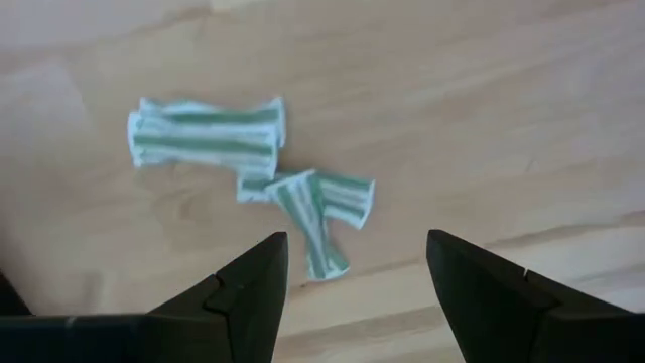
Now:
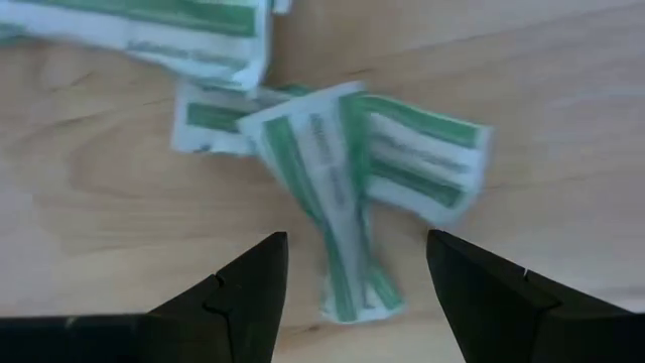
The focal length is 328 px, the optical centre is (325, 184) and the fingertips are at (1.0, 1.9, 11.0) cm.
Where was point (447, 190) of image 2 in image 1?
[359, 210]
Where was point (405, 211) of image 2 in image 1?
[342, 221]
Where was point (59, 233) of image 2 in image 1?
[171, 242]
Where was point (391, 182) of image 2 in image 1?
[333, 208]
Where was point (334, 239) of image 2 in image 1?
[310, 236]
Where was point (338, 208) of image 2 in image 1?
[311, 221]
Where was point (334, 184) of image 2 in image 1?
[308, 211]
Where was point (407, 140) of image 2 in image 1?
[338, 190]
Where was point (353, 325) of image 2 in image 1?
[323, 281]
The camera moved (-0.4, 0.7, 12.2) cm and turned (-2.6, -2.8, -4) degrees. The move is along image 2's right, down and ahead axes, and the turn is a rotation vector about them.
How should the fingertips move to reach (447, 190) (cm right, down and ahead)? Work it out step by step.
In image 1: (359, 210)
Lens distortion: small
Corrected for the turn = (359, 210) rotated by (2.6, 2.8, 4) degrees = (374, 198)
Disparity in x = 374 - 447 = -73 px
Pixels from centre = 374 - 325 = 49 px
Depth = (focal length × move right - pixels from centre × move ahead) / disparity = (328 × (-0.4) - 49 × 12.2) / (-73) = (-131.2 - 597.8) / (-73) = -729 / (-73) = 10.0 cm
Right of the camera = (x - centre x) × depth / focal length = (447 - 325) × 10.0 / 328 = 3.7 cm
Down from the camera = (y - centre y) × depth / focal length = (190 - 184) × 10.0 / 328 = 0.2 cm
Offset = (right, down, depth) - fingertips = (3.7, 0.2, 10.0) - (1.0, 1.9, 11.0) = (2.7, -1.7, -1.0) cm
Would closing now pinch that exact spot? no
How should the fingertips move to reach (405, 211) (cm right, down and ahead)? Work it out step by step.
In image 1: (342, 221)
Lens distortion: small
Corrected for the turn = (342, 221) rotated by (2.6, 2.8, 4) degrees = (356, 208)
Disparity in x = 356 - 405 = -49 px
Pixels from centre = 356 - 325 = 31 px
Depth = (focal length × move right - pixels from centre × move ahead) / disparity = (328 × (-0.4) - 31 × 12.2) / (-49) = (-131.2 - 378.2) / (-49) = -509.4 / (-49) = 10.4 cm
Right of the camera = (x - centre x) × depth / focal length = (405 - 325) × 10.4 / 328 = 2.5 cm
Down from the camera = (y - centre y) × depth / focal length = (211 - 184) × 10.4 / 328 = 0.9 cm
Offset = (right, down, depth) - fingertips = (2.5, 0.9, 10.4) - (1.0, 1.9, 11.0) = (1.5, -1.0, -0.6) cm
Would closing now pinch that exact spot? maybe
